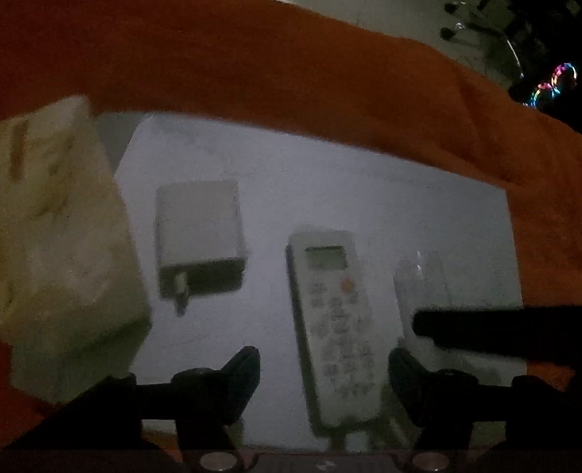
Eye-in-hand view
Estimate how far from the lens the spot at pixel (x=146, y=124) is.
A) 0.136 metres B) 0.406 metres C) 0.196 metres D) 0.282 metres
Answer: D
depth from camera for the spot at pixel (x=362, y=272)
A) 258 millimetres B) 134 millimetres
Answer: A
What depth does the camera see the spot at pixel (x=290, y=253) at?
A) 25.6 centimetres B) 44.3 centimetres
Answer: A
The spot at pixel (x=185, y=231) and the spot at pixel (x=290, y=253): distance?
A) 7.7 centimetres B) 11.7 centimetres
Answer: A
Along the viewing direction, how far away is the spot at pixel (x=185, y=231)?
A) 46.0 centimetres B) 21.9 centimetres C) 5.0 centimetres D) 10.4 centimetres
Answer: B
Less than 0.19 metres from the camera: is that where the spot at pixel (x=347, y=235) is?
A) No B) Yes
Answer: A
